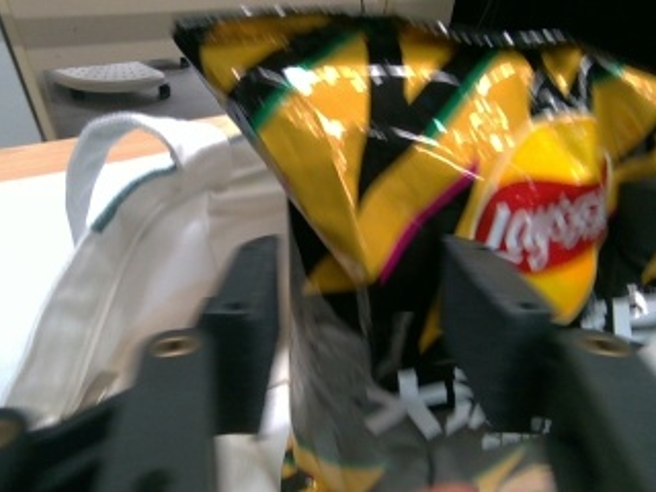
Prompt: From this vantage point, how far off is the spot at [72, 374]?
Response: 16.6 cm.

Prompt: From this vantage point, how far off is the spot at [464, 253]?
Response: 8.9 cm.

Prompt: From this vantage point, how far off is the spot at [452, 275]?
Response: 8.9 cm.

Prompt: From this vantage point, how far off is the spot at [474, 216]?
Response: 9.8 cm.

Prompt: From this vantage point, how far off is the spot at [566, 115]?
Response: 10.7 cm.

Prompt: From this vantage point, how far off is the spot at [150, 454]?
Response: 4.9 cm.

